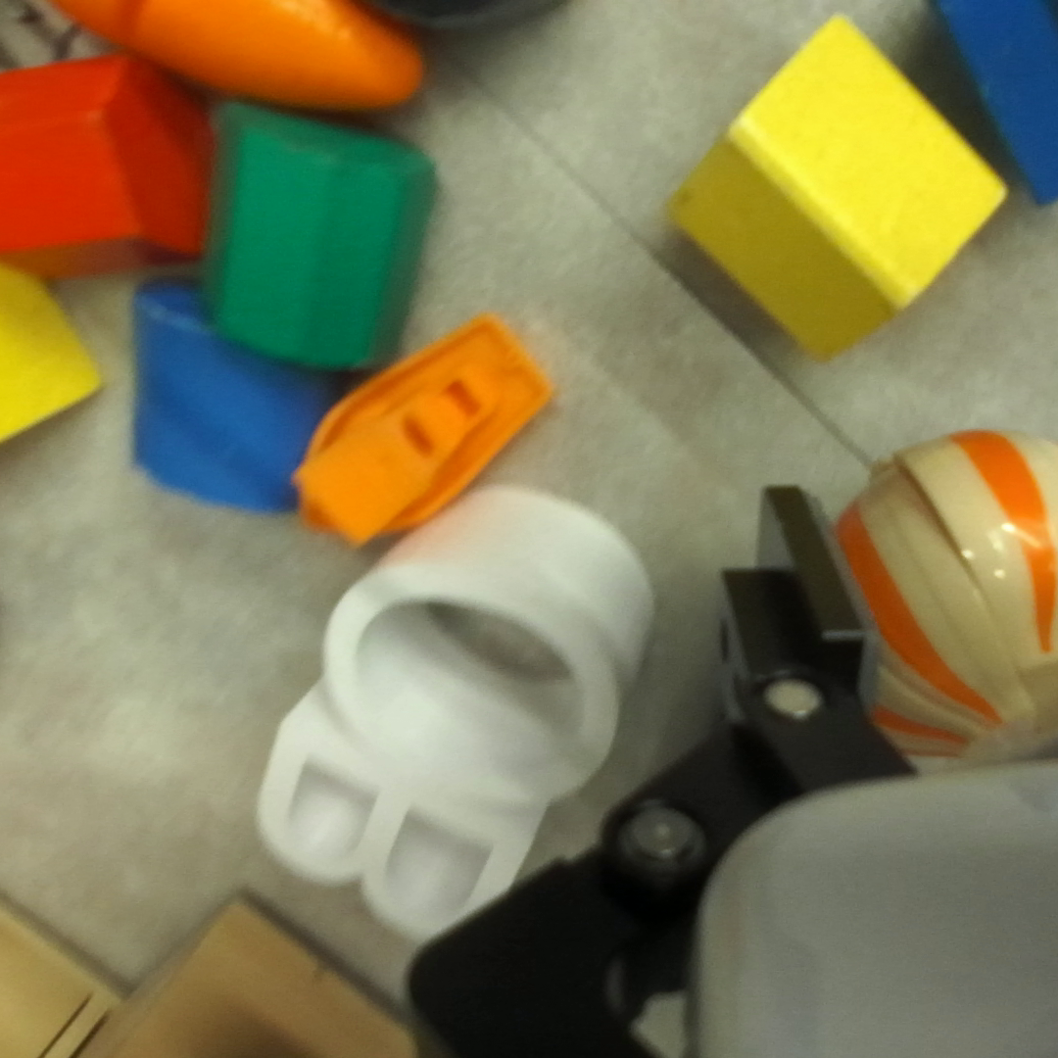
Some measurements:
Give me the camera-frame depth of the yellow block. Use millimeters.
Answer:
159 mm.
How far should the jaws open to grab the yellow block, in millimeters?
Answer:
38 mm.
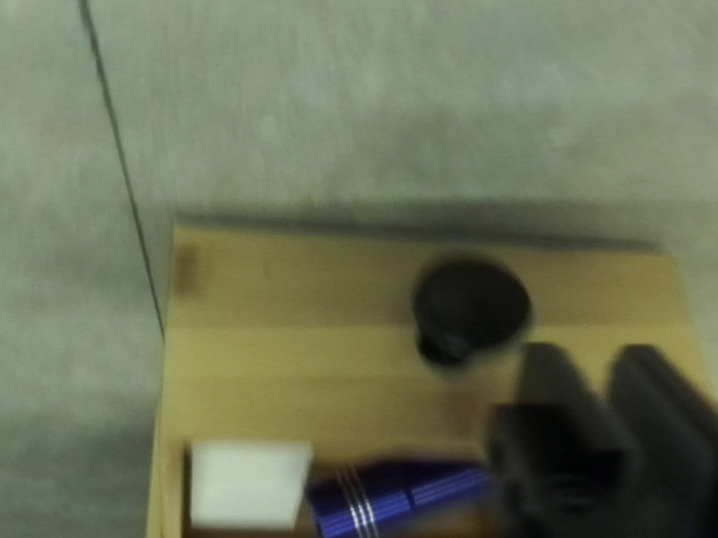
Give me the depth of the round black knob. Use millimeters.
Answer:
222 mm.
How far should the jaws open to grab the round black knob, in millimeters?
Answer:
33 mm.
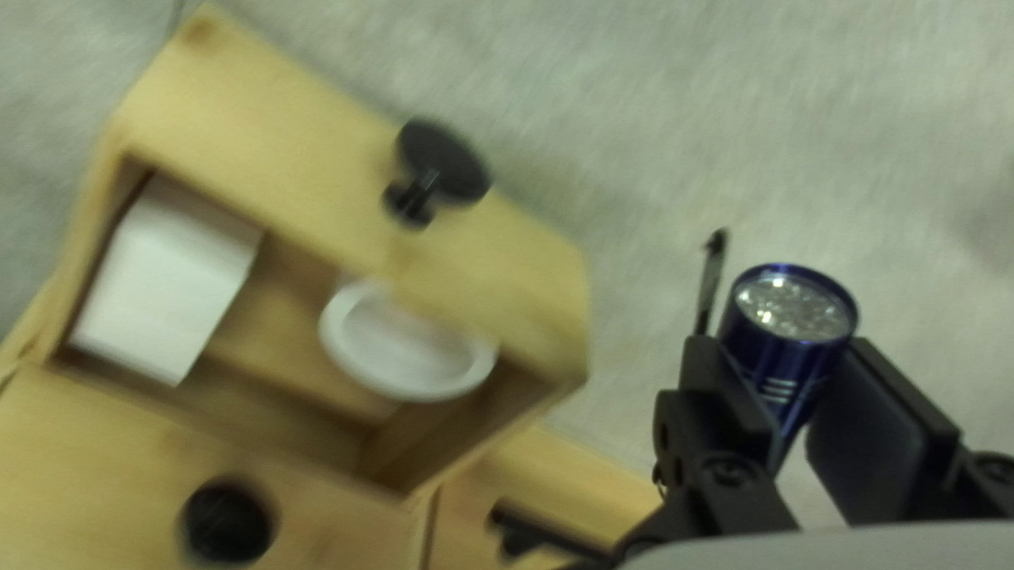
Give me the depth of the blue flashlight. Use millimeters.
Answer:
146 mm.
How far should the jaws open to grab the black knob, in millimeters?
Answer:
28 mm.
